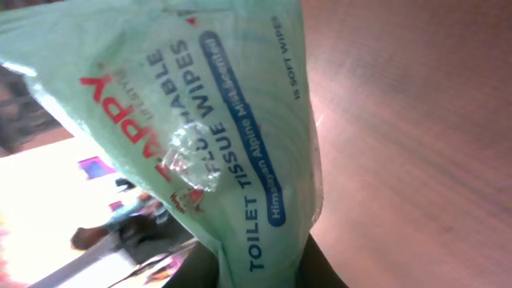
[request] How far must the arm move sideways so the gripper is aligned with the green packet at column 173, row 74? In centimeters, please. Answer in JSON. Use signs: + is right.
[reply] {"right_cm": -2.3}
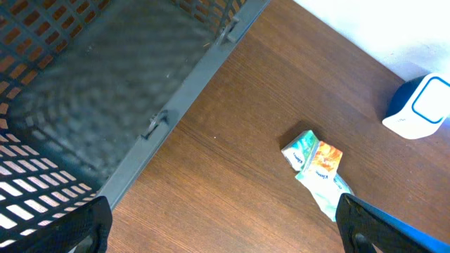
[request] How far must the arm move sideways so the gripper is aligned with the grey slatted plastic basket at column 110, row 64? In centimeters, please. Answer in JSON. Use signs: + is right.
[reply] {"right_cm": -21.7}
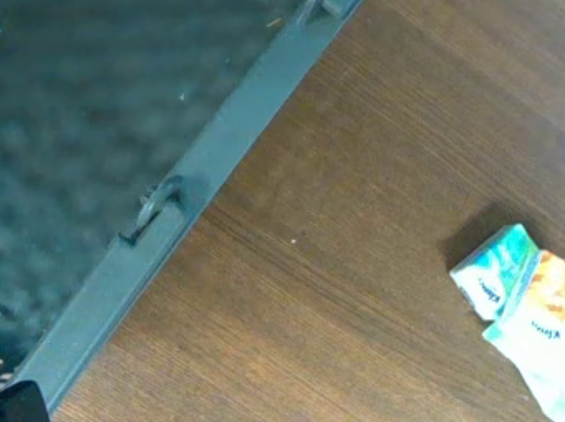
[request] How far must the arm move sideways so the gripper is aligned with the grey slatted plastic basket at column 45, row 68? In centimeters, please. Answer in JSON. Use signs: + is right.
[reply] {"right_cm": -21.7}
